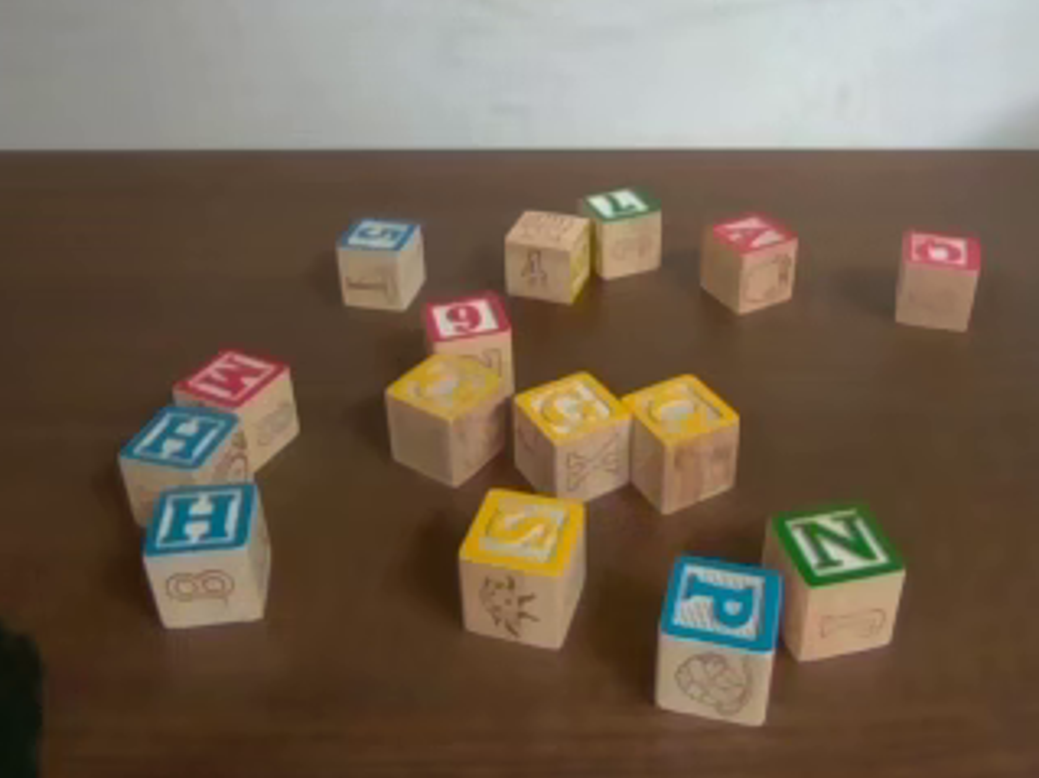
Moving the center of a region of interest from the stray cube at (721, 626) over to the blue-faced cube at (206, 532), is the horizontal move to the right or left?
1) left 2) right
1
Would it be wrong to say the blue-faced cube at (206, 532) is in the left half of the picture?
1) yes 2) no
2
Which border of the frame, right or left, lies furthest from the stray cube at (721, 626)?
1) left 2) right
1
